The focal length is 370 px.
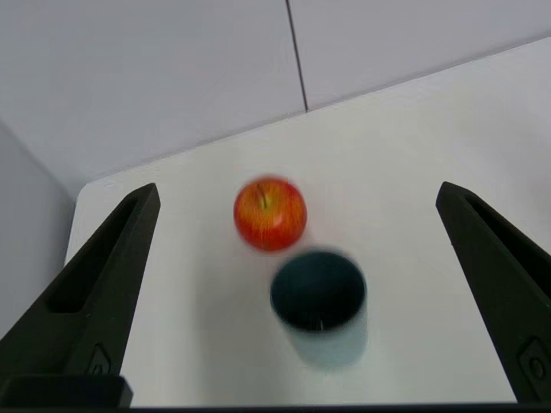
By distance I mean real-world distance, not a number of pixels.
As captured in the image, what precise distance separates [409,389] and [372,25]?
44.4 cm

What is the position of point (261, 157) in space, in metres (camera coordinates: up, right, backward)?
(0.070, -0.020, -0.533)

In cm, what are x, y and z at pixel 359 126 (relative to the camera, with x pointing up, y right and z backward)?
(11.4, 12.0, -53.1)

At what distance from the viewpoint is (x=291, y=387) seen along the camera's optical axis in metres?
0.326

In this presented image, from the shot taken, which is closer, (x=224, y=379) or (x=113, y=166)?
(x=224, y=379)

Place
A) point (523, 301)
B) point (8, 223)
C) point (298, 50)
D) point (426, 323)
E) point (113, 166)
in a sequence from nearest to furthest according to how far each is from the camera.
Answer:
1. point (523, 301)
2. point (426, 323)
3. point (8, 223)
4. point (298, 50)
5. point (113, 166)

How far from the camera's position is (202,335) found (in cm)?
37.6

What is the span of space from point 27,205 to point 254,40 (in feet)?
1.189

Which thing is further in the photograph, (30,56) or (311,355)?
(30,56)

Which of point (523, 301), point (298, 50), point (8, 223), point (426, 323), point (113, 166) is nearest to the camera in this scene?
point (523, 301)

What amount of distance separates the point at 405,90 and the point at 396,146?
125 mm

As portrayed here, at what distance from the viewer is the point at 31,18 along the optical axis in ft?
1.325

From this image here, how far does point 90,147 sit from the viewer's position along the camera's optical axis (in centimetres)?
53.9

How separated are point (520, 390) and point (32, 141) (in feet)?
1.948

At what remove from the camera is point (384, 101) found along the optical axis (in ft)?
1.824

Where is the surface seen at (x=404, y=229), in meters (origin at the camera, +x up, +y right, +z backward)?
(-0.025, 0.142, -0.405)

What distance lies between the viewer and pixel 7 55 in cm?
42.5

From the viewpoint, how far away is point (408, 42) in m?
0.530

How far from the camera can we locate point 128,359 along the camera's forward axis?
375 mm

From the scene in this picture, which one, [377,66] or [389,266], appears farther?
[377,66]

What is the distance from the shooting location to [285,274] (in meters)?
0.286

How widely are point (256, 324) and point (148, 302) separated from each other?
13.3 centimetres

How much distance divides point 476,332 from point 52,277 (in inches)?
19.21
